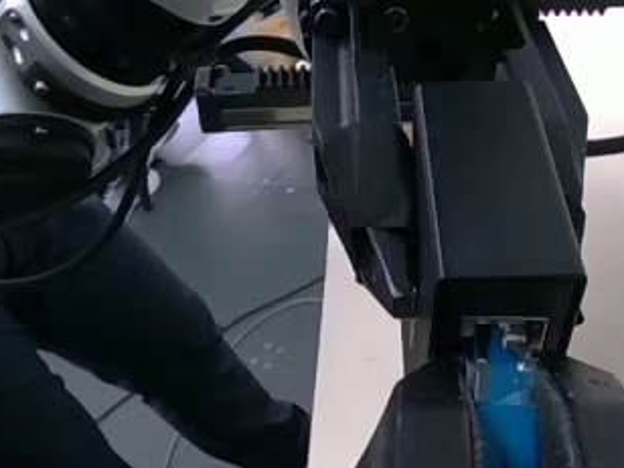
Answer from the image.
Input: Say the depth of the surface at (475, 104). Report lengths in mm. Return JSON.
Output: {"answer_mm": 114}
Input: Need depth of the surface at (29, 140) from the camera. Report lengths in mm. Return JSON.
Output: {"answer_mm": 291}
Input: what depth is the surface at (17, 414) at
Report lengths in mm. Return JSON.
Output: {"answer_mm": 750}
